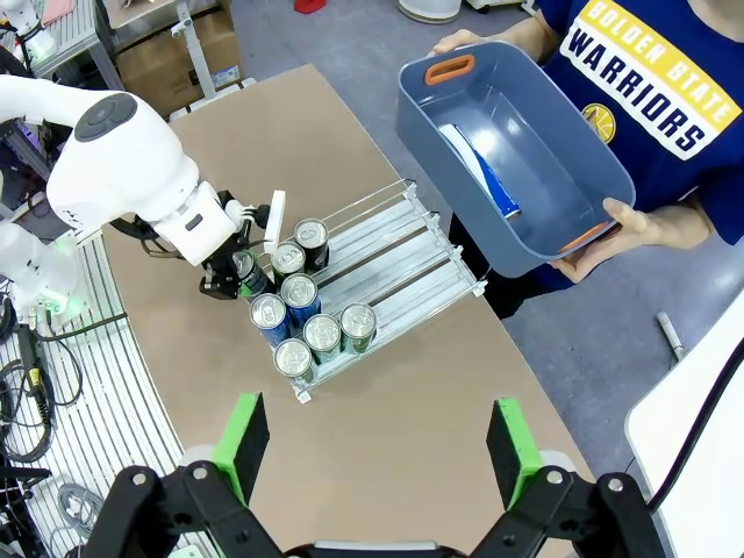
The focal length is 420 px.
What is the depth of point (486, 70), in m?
0.54
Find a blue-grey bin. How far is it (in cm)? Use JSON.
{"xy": [551, 162], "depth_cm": 54.9}
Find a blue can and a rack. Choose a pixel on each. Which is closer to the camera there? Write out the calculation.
Blue can: at (270, 316), depth ≈ 57.0 cm
Rack: at (393, 262), depth ≈ 75.4 cm
Comparison: 57.0 < 75.4
Answer: blue can
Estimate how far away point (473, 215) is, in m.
0.51
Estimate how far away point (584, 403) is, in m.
1.60
